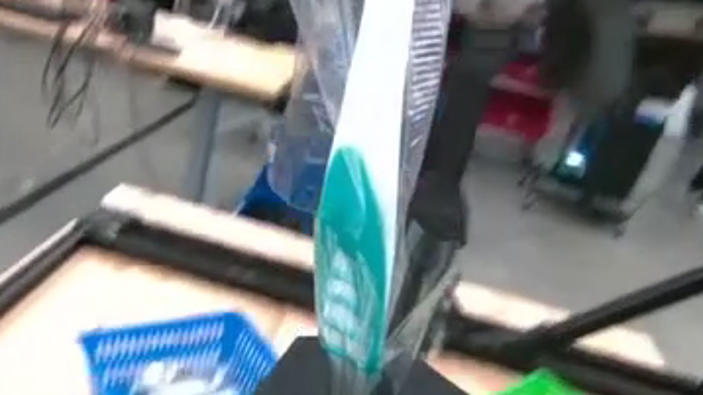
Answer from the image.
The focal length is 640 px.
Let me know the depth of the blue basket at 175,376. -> 1.7 ft
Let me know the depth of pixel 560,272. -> 10.6 ft
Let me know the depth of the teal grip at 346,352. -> 0.3 ft
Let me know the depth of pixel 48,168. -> 9.2 ft
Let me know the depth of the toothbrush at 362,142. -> 0.3 ft
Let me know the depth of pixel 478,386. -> 2.2 ft
